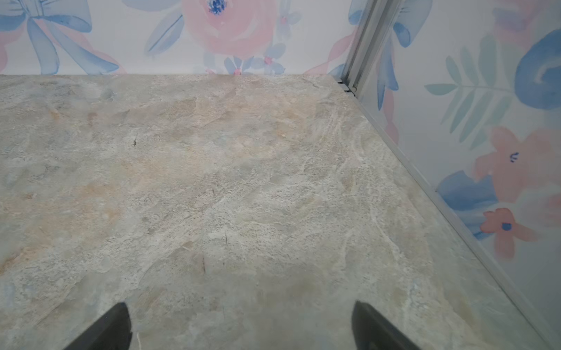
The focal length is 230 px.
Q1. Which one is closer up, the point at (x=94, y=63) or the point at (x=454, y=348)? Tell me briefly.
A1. It looks like the point at (x=454, y=348) is nearer.

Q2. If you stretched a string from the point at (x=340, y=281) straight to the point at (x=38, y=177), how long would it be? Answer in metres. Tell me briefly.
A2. Somewhere around 0.29 m.

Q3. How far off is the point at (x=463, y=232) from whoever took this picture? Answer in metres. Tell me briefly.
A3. It's roughly 0.32 m from the lens.

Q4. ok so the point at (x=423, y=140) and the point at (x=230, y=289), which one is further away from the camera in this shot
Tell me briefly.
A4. That would be the point at (x=423, y=140).

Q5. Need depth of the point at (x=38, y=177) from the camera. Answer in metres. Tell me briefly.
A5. Approximately 0.19 m.

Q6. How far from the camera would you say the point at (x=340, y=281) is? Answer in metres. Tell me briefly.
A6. Its depth is about 0.19 m.

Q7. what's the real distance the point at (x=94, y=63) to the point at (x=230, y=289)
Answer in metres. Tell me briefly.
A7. Estimated: 0.40 m.

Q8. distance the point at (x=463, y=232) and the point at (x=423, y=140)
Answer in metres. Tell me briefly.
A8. roughly 0.12 m

